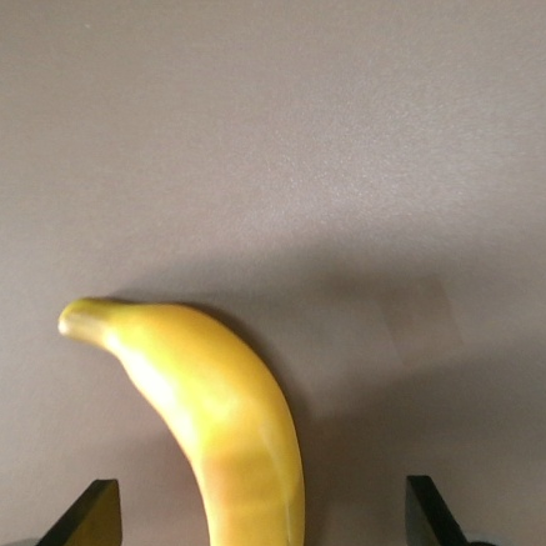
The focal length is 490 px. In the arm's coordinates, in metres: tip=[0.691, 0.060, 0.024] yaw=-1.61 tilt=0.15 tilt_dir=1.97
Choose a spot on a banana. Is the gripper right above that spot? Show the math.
Banana: at (230, 437)
Spot straight below the gripper: (265, 488)
Gap right in the picture ≈ -0.011 m
Gap up in the picture ≈ 0.018 m
Picture right, in the arm's axes = (cos(yaw), sin(yaw)) = (cos(-1.61), sin(-1.61)) = (-0.039, -0.999)
Picture up, in the arm's axes = (-sin(yaw), cos(yaw)) = (0.999, -0.039)
Move = gap right · picture right + gap up · picture up = -0.011 · (-0.039, -0.999) + 0.018 · (0.999, -0.039) = (0.018, 0.010) m
New position = tip + move = (0.691, 0.060) + (0.018, 0.010) = (0.709, 0.070) m
Distance to move = √(0.018² + 0.010²) = 0.021 m
Lined up (within 0.02 m)? 0.021 ≥ 0.02, so no
